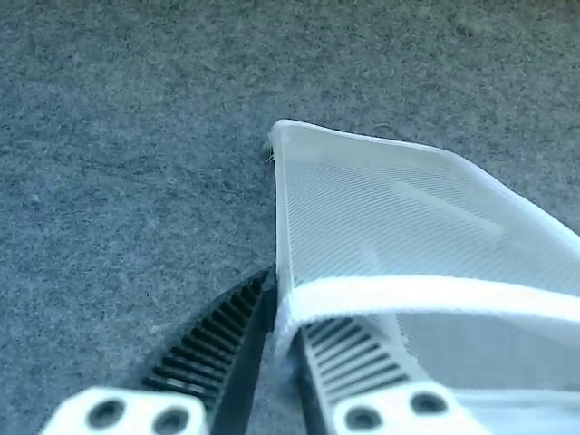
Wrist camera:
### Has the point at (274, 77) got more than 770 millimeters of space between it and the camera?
No

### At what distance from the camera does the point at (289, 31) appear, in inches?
13.0 inches

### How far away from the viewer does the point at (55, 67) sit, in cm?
31.1 centimeters

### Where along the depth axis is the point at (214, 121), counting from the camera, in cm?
30.3 centimeters

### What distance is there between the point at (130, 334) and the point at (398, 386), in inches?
8.5 inches

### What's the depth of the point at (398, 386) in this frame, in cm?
8.2 centimeters

